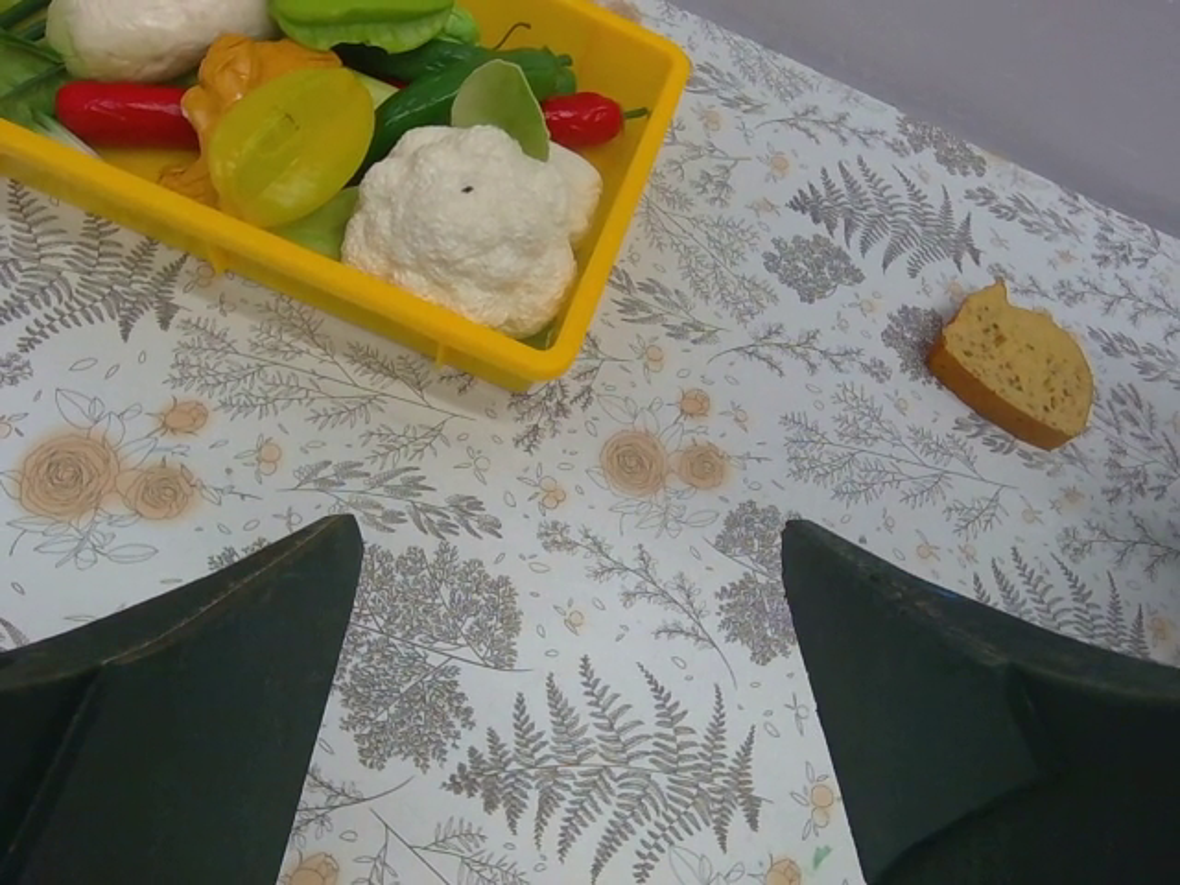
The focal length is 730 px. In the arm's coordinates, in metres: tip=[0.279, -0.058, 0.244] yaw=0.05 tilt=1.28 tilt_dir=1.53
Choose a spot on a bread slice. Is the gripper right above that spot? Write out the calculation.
Bread slice: at (1002, 354)
Where the gripper would land: (445, 657)
Offset right in the image ≈ 0.339 m
Offset up in the image ≈ 0.197 m
Image right, in the arm's axes = (cos(yaw), sin(yaw)) = (cos(0.05), sin(0.05)) = (0.999, 0.050)
Image up, in the arm's axes = (-sin(yaw), cos(yaw)) = (-0.050, 0.999)
Move = offset right × image right + offset up × image up = 0.339 × (0.999, 0.050) + 0.197 × (-0.050, 0.999) = (0.329, 0.214) m
New position = tip + move = (0.279, -0.058) + (0.329, 0.214) = (0.608, 0.156) m
Length of the move = √(0.329² + 0.214²) = 0.392 m
Lined up (within 0.02 m)? 0.392 ≥ 0.02, so no
